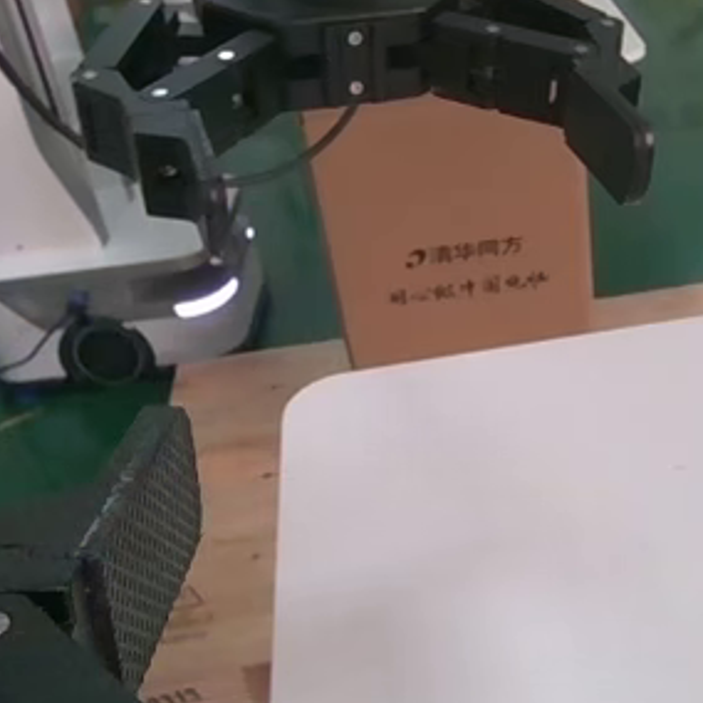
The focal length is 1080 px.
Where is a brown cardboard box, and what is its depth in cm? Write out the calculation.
Location: (451, 184)
Endpoints: (327, 243), (584, 202)
Size in the image = sqrt((584 - 327)**2 + (243 - 202)**2) = 260 px
Actual size ~ 38.1 cm
Distance from the camera = focal length * actual size / size in the image = 1080 * 38.1 / 260 = 158.3 cm
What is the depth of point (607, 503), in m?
0.687
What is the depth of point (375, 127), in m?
1.484
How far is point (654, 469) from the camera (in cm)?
71.2
